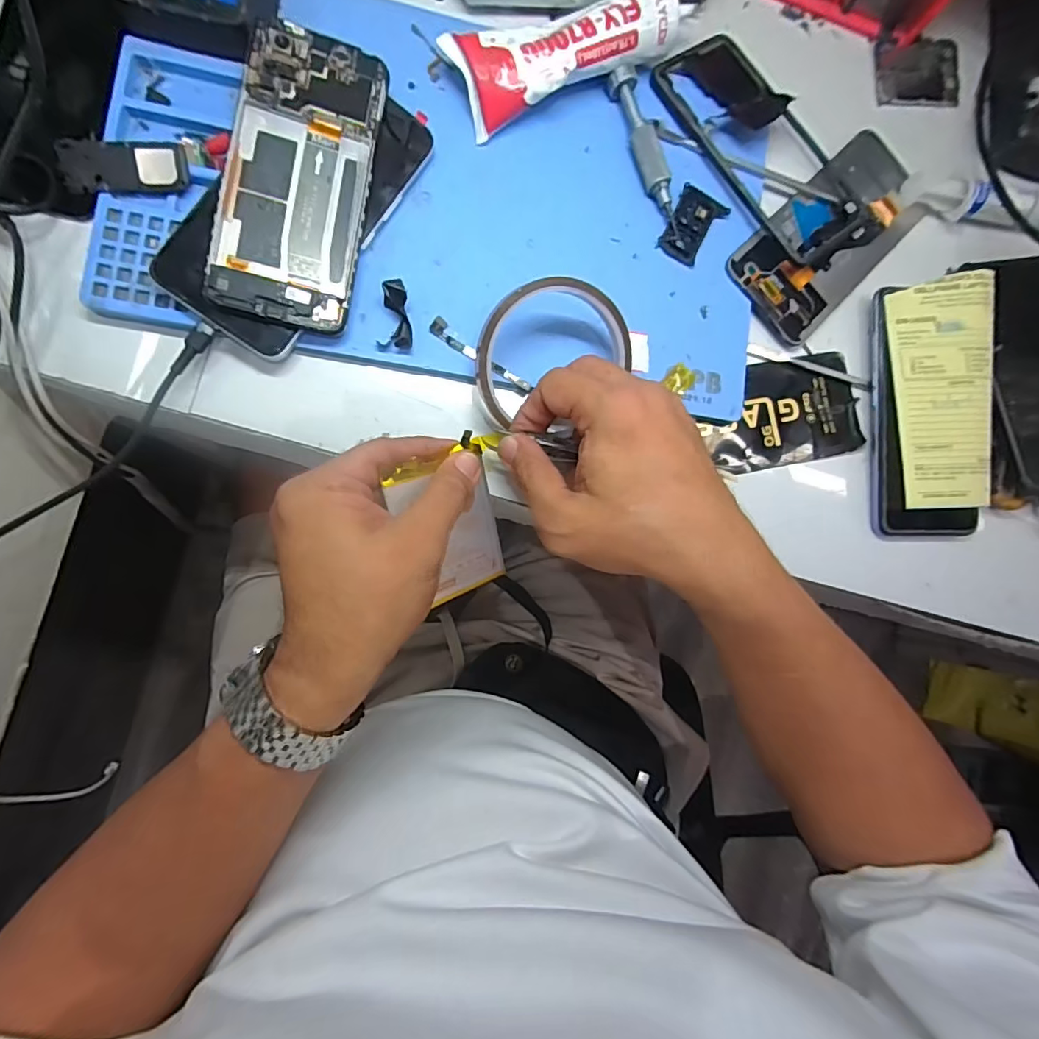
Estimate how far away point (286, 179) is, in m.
0.28
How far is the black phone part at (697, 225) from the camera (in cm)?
33.0
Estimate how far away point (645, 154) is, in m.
0.32
